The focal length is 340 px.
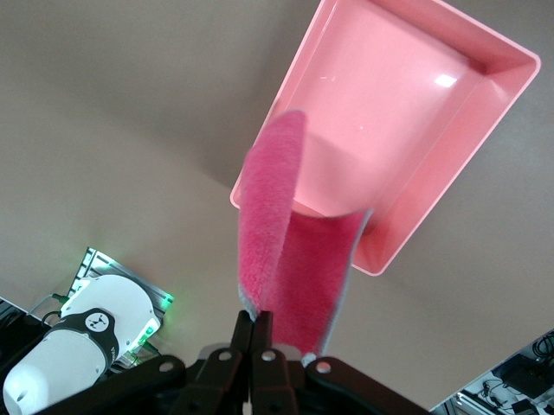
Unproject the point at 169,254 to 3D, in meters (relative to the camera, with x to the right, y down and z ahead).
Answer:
(-0.210, 0.088, 0.639)

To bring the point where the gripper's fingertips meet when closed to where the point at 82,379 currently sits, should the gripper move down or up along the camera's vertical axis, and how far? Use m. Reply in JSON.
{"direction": "down", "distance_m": 0.203}

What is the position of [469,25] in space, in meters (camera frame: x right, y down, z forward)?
(0.204, -0.197, 0.355)

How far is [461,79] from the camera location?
0.455 meters

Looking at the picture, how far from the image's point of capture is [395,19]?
1.439 ft

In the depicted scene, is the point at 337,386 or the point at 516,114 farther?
the point at 516,114

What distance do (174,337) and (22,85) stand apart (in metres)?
0.550

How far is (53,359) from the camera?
501 millimetres

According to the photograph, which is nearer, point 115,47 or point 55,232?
point 115,47

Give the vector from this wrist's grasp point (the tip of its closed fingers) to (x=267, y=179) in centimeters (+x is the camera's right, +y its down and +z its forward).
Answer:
(0.4, -7.6, 2.7)

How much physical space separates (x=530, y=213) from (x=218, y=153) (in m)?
0.498

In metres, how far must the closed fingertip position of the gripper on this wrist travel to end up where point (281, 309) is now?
0.031

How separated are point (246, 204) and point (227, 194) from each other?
39.8 centimetres

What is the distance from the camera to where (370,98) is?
0.481m

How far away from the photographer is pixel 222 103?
51.4cm

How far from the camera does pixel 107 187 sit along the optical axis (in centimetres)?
60.0

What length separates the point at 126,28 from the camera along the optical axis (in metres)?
0.490

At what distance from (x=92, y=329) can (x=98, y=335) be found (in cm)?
1.5

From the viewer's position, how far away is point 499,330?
601 millimetres

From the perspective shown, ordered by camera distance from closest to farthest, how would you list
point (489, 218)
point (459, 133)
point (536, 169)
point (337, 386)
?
1. point (337, 386)
2. point (459, 133)
3. point (536, 169)
4. point (489, 218)

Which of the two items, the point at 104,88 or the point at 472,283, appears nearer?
the point at 104,88

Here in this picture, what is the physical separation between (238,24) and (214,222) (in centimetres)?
31.8

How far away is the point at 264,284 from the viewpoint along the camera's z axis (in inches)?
6.09

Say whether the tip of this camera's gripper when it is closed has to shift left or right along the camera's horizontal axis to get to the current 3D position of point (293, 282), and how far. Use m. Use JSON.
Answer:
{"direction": "right", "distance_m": 0.020}

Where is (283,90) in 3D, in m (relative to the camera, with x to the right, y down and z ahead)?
(0.005, -0.144, 0.405)

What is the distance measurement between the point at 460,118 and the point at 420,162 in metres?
0.081

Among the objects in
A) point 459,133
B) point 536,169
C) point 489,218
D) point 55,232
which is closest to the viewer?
point 459,133
